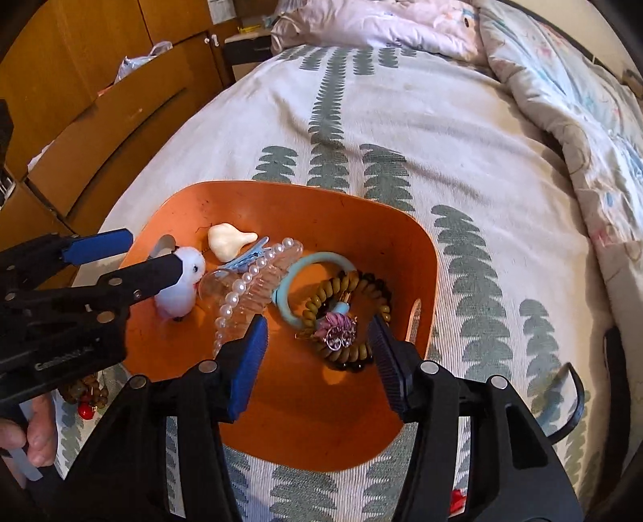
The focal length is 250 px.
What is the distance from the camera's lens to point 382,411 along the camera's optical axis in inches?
4.52

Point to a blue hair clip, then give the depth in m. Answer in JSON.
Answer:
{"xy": [247, 255], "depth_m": 0.202}

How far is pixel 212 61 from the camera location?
1.053 m

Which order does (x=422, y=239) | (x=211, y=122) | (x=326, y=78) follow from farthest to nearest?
1. (x=326, y=78)
2. (x=211, y=122)
3. (x=422, y=239)

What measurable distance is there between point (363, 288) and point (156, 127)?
1109 millimetres

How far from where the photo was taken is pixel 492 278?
0.542 ft

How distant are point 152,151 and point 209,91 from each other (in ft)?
2.132

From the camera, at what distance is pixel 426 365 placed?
0.244ft

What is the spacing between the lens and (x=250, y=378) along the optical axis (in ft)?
0.280

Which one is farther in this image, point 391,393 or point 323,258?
point 323,258

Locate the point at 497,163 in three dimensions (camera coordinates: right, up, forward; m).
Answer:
(0.237, 0.124, 0.246)

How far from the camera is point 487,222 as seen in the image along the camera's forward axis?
200mm

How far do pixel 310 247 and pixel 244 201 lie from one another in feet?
0.212

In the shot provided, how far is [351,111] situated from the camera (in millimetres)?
327

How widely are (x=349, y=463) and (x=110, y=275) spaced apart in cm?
13.3

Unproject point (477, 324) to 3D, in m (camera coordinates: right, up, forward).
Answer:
(0.115, -0.048, 0.147)

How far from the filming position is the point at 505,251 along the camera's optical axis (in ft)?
0.590

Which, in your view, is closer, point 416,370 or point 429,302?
point 416,370
